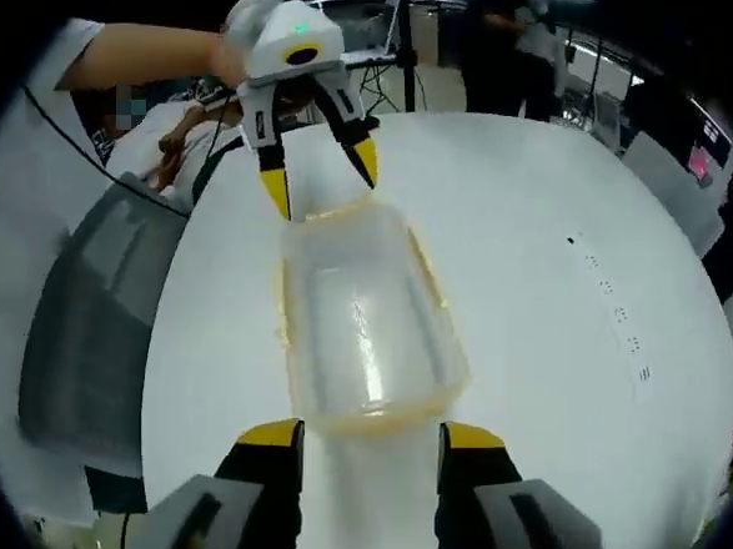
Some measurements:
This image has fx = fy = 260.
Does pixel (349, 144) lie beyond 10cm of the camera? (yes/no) Yes.
